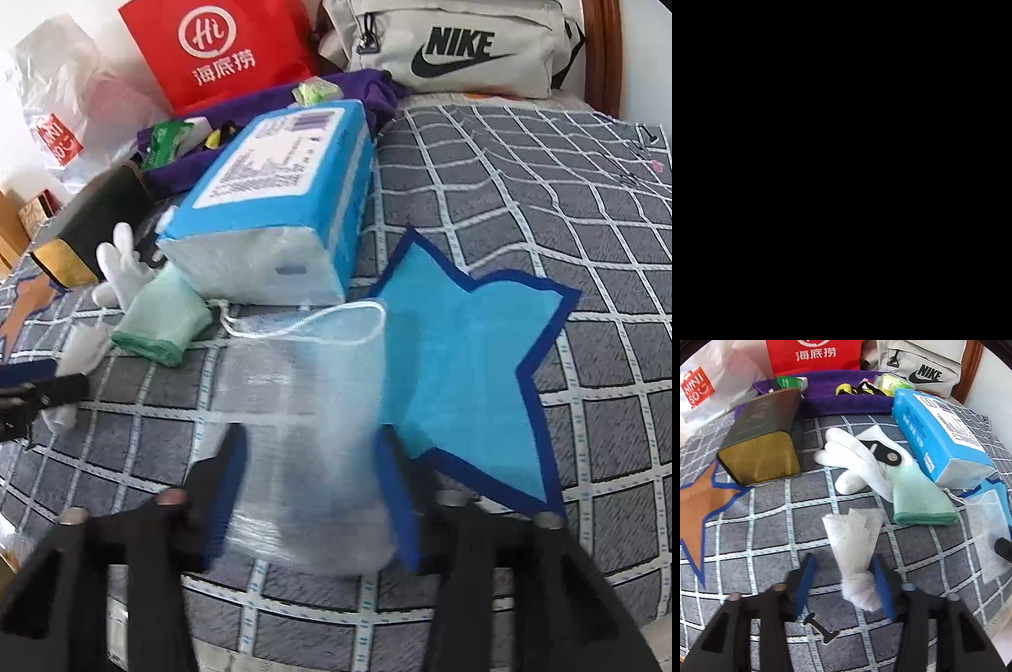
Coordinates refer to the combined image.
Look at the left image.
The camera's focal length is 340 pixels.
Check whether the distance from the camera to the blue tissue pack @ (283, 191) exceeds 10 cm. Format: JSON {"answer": true}
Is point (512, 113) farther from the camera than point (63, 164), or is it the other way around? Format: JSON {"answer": "point (63, 164)"}
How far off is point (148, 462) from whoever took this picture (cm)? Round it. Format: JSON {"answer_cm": 14}
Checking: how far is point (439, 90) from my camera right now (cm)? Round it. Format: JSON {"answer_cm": 34}
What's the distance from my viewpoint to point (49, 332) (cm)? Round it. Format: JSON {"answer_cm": 23}
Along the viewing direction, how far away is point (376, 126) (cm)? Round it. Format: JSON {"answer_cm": 25}
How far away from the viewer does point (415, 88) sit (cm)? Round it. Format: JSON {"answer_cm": 35}
